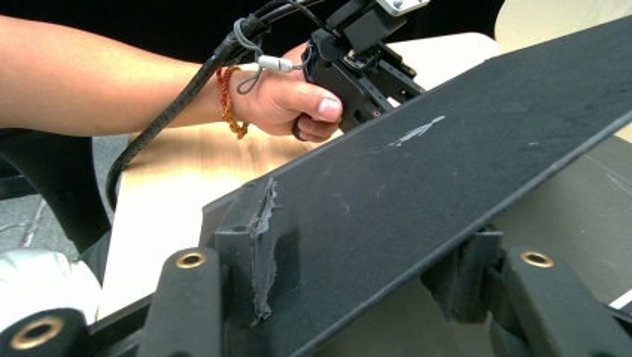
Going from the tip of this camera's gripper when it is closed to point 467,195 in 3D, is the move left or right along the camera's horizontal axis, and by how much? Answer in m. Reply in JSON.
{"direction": "right", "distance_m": 0.030}

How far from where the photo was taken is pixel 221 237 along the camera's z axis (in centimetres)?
7.3

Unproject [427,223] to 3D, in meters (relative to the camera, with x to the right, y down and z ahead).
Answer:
(0.028, 0.011, 0.080)

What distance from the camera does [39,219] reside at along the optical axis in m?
1.138

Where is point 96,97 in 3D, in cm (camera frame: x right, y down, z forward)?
(-19.3, -7.3, 28.4)

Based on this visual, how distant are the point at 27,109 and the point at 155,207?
13.4 cm

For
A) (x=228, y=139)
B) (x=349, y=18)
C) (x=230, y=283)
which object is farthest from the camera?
(x=228, y=139)

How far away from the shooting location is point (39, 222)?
3.698 ft

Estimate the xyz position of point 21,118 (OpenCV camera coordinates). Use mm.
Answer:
(-260, -54, 284)

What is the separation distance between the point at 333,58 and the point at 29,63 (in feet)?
0.816

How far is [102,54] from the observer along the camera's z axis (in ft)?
0.926

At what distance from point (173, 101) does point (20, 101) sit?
0.124 meters

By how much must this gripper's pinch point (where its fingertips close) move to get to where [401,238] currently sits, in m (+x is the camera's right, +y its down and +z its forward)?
(0.012, 0.006, -0.033)

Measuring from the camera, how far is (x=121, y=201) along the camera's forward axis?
31.7cm

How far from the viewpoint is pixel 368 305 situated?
6.7 cm

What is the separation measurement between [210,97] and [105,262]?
21.7cm

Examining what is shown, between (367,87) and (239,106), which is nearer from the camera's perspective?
(367,87)

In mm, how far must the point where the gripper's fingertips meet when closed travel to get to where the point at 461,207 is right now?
43

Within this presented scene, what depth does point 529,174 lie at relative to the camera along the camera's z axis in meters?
0.078

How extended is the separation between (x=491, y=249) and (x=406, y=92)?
0.769 feet

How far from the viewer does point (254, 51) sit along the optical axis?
0.883ft

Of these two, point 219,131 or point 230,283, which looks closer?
point 230,283

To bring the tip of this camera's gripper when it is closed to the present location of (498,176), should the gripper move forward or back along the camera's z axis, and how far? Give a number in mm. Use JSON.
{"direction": "back", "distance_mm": 29}

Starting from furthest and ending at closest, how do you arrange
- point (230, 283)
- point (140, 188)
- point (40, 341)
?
point (140, 188)
point (230, 283)
point (40, 341)

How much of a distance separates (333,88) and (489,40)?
475 millimetres

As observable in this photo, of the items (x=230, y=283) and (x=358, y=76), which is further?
(x=358, y=76)

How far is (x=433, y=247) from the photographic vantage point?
72 millimetres
